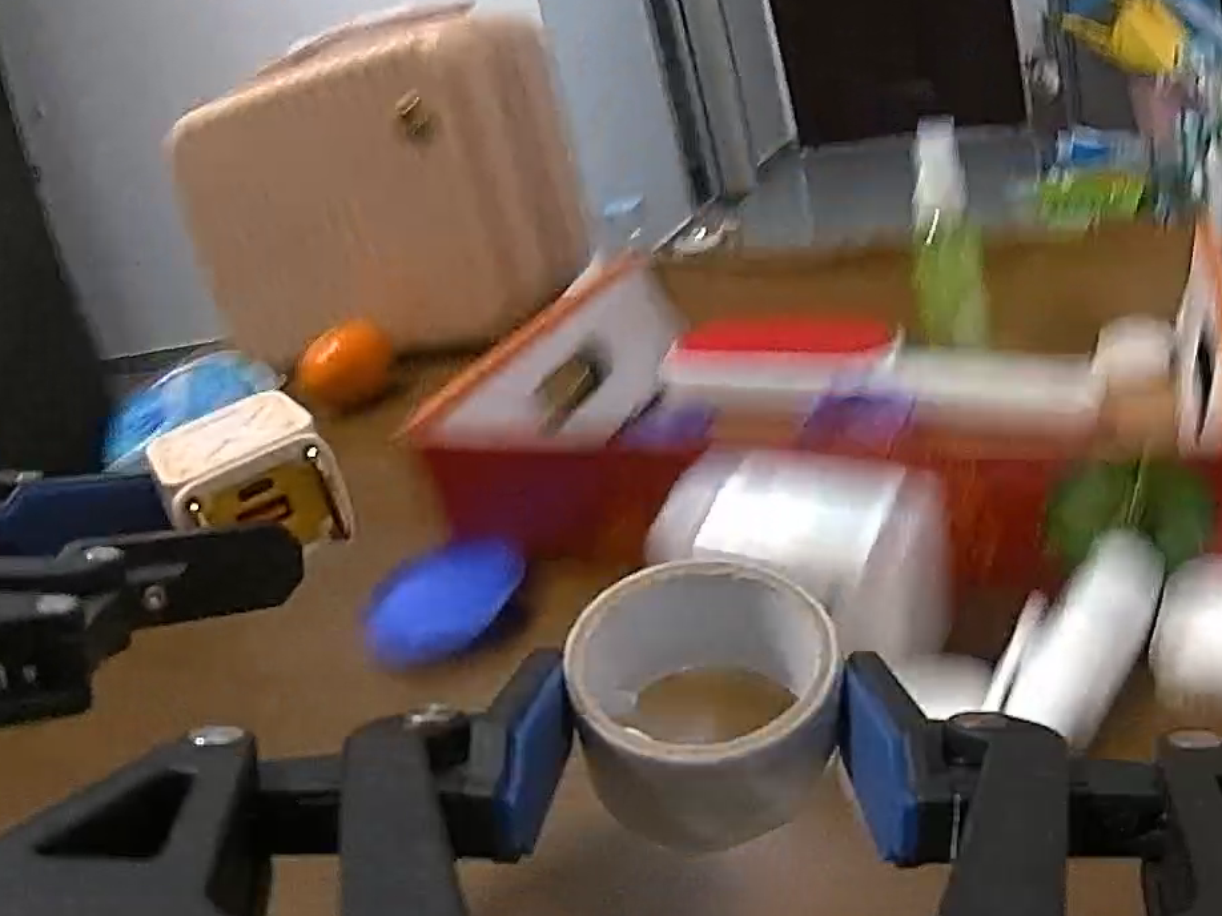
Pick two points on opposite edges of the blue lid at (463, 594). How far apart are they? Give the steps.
Actual size ≈ 7.4 cm
Edges: (366, 643), (527, 563)
Size in pixels = √((527 - 366)² + (643 - 563)²) = 180 px
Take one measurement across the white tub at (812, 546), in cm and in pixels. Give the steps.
Actual size ≈ 9.5 cm
Edges: (655, 521), (949, 572)
Size in pixels = √((949 - 655)² + (572 - 521)²) = 298 px
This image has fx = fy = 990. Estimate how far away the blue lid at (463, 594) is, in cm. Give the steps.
Distance = focal length · actual size / size in pixels = 990 · 7.4 / 180 = 40.7 cm
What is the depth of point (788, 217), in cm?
375.5
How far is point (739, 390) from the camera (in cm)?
50.1
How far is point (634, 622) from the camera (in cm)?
14.3
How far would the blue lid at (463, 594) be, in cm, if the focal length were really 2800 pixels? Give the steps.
Distance = focal length · actual size / size in pixels = 2800 · 7.4 / 180 = 115.1 cm
